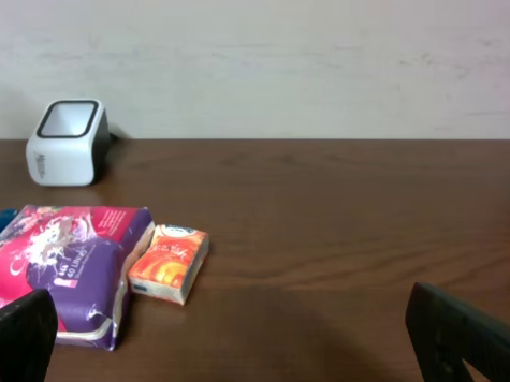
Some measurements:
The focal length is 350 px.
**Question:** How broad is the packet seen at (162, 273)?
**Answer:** 4.8 cm

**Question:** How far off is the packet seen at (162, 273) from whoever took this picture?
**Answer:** 28.9 cm

